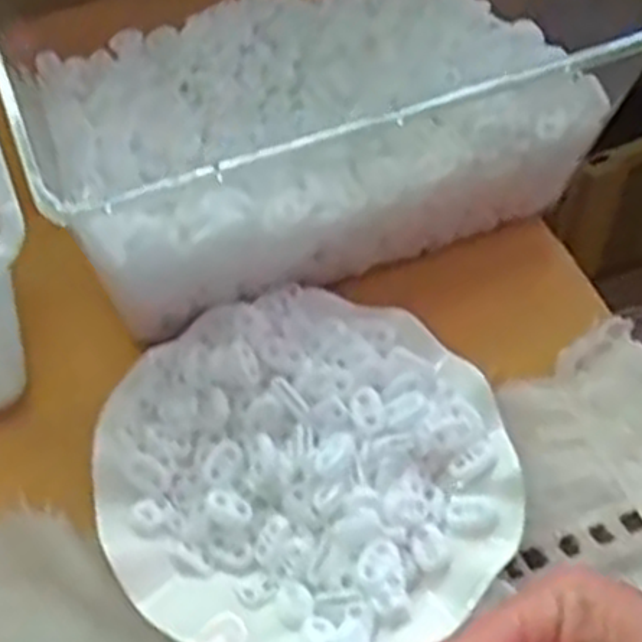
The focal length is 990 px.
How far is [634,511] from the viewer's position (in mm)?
465

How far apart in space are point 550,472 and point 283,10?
34.1 centimetres

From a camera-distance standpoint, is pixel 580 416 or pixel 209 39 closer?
pixel 580 416

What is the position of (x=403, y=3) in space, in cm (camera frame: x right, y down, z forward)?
(5.0, -19.3, 59.7)

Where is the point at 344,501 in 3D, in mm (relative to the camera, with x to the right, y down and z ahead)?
(10, 79, 439)

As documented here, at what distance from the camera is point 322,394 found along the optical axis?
463 mm

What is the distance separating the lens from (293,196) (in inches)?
18.21

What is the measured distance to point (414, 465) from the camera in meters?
0.457

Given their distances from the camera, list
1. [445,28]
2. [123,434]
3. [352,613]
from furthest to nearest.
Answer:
[445,28] > [123,434] > [352,613]

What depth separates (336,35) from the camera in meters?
0.592

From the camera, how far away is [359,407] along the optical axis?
0.459 m

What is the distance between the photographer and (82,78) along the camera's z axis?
1.927 ft

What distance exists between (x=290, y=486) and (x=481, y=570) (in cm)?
8.9

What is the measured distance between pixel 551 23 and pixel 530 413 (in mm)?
468

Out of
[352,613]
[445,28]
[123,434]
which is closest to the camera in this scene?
[352,613]

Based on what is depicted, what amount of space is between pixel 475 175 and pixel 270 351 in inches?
5.26

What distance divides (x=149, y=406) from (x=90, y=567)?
7.7 centimetres

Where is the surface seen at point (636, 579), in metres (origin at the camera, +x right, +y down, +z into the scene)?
(0.138, 0.113, 0.449)

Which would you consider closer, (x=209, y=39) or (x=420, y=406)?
(x=420, y=406)

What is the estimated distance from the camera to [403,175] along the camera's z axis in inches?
18.49

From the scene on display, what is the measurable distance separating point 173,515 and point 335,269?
0.514 feet

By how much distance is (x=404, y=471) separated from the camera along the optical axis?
1.485 feet

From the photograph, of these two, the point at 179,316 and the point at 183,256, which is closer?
the point at 183,256
